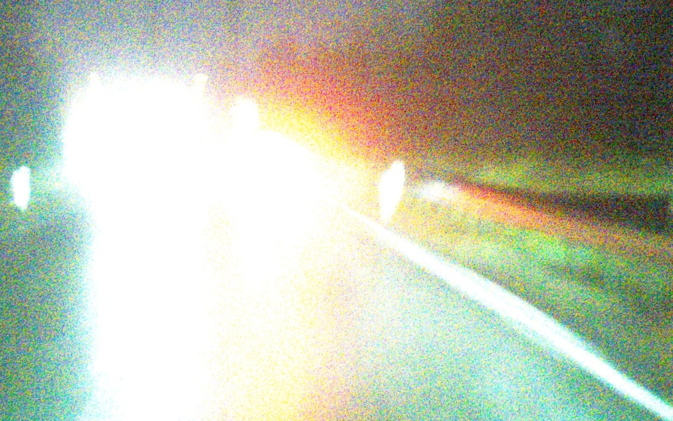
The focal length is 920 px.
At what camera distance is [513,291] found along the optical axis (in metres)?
10.3

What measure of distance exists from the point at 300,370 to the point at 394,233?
434 inches

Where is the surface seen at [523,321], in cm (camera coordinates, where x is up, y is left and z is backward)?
(-101, -179, -887)

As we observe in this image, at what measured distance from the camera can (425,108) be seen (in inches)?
1644

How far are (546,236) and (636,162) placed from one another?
21.5ft

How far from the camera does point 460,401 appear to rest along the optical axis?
233 inches

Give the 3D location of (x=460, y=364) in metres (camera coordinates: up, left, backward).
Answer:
(-1.08, -0.92, -6.88)

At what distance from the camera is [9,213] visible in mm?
21425

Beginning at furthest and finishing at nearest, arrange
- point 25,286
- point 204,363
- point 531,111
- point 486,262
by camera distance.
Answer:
point 531,111 > point 486,262 > point 25,286 > point 204,363

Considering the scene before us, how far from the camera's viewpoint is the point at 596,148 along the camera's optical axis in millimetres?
23753

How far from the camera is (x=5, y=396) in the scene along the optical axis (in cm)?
586

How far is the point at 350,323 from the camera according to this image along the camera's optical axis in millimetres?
8448

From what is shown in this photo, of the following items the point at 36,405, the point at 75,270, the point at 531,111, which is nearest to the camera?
the point at 36,405

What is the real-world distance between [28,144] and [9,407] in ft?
141

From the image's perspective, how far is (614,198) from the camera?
68.7 ft

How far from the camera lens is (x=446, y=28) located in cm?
3238

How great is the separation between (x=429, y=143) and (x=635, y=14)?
16196 millimetres

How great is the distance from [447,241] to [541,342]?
8.02 meters

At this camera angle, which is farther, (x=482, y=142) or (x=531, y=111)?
(x=482, y=142)

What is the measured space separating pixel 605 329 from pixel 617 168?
50.1ft

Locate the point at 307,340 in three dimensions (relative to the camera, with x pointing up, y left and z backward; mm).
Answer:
(-1015, 242, -7587)

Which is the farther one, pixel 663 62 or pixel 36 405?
pixel 663 62

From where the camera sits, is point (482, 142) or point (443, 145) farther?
point (443, 145)
